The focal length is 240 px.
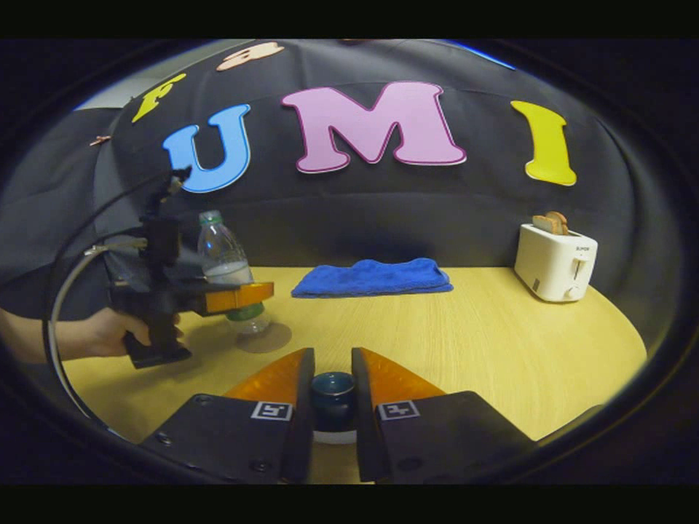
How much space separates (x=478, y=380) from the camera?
22.2 cm

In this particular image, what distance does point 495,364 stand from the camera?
0.790 feet

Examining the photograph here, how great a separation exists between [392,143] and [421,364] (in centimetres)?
46.3

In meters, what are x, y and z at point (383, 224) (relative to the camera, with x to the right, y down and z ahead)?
(0.079, -0.098, 0.525)

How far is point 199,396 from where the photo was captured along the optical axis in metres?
0.063

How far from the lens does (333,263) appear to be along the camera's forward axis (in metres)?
0.606

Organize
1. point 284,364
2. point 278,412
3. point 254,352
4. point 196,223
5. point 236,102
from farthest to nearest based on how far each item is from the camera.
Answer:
point 196,223, point 236,102, point 254,352, point 284,364, point 278,412

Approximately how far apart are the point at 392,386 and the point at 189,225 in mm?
734

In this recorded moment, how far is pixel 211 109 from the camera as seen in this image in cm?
41.5

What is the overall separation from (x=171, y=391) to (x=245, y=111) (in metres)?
0.670

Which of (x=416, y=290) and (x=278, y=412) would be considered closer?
(x=278, y=412)

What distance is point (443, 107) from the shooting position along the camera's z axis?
1.197 feet

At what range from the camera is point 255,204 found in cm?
53.5

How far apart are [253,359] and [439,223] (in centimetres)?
48.3

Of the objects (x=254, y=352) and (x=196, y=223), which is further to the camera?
(x=196, y=223)

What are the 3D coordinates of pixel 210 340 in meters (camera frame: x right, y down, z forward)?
(-0.241, 0.157, 0.333)

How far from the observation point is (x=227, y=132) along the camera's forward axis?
0.443 m

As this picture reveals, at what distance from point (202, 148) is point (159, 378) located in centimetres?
61.6

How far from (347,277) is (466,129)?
1.540 feet

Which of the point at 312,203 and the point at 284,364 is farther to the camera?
the point at 312,203

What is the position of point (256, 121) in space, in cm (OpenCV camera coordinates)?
(-21.3, -38.8, 43.0)

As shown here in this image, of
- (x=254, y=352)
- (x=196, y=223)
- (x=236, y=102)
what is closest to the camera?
(x=254, y=352)

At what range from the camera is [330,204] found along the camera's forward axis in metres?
0.515
